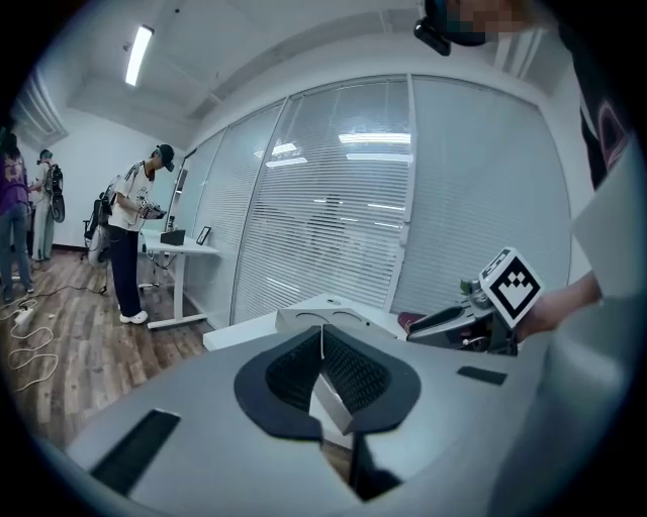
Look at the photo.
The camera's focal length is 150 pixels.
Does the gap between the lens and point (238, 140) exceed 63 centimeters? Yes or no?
Yes
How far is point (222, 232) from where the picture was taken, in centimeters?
124.4 centimeters
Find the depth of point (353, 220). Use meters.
0.764 meters
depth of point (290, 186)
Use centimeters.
95.6 centimeters
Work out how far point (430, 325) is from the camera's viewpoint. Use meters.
0.200 meters
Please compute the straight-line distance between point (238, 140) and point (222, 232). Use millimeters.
1079 millimeters
